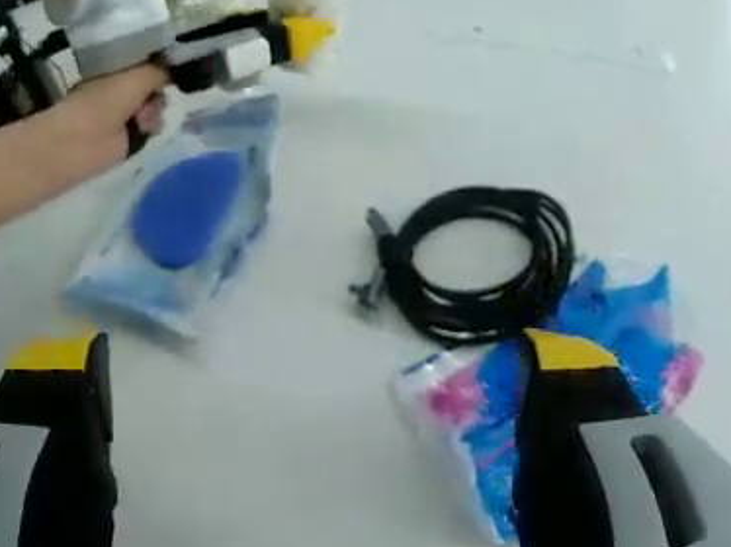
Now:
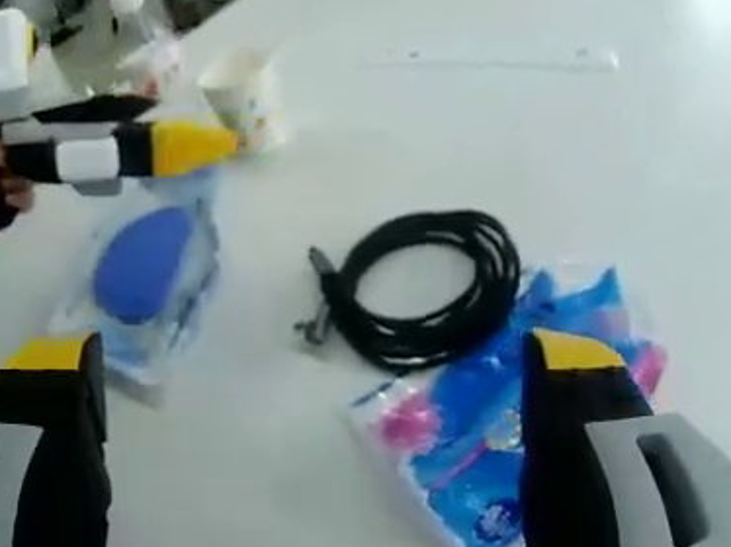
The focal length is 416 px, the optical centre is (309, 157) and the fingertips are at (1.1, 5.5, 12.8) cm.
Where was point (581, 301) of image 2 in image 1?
[632, 296]
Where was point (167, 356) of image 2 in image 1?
[207, 307]
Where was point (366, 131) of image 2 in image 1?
[428, 100]
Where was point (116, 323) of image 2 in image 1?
[153, 267]
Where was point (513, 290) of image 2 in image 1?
[566, 276]
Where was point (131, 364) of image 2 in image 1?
[168, 311]
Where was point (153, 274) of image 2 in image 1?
[197, 219]
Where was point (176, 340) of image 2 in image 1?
[218, 291]
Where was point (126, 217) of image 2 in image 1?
[172, 158]
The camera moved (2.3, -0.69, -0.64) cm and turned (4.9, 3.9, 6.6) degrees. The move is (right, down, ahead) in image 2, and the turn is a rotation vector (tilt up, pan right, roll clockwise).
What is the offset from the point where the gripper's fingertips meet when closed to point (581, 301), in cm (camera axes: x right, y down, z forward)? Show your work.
Match in image 1: (632, 296)
Lens distortion: too large to triangulate
Estimated depth ~ 15.2 cm
Right of the camera ~ 12.4 cm
Down from the camera ~ 6.6 cm
From the fingertips = (right, down, depth) - fingertips = (12.4, 6.6, 15.2) - (1.1, 5.5, 12.8) = (11.3, 1.1, 2.4) cm
Between the fingers? no
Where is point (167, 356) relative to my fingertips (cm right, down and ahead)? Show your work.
Match in image 1: (207, 307)
Lens distortion: too large to triangulate
Estimated depth ~ 21.5 cm
Right of the camera ~ -8.4 cm
Down from the camera ~ 11.8 cm
From the fingertips = (right, down, depth) - fingertips = (-8.4, 11.8, 21.5) - (1.1, 5.5, 12.8) = (-9.5, 6.3, 8.7) cm
Between the fingers? no
